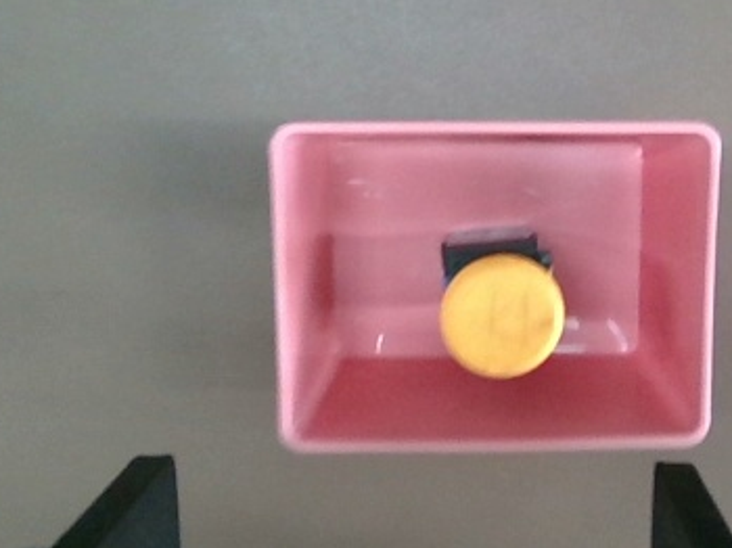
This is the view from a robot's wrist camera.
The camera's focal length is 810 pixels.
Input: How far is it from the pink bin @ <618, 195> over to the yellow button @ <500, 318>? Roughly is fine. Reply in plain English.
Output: Going straight from the pink bin @ <618, 195> to the yellow button @ <500, 318> covers 10 centimetres.
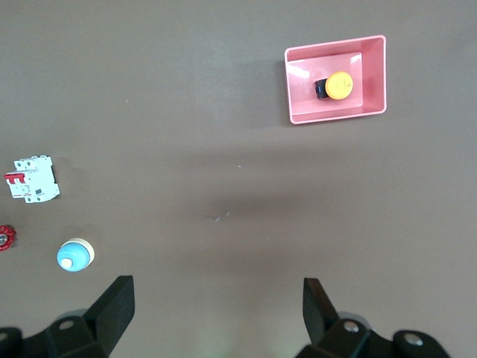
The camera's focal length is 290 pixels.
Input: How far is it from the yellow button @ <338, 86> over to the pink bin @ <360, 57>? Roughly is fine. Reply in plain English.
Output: Going straight from the yellow button @ <338, 86> to the pink bin @ <360, 57> covers 11 centimetres.
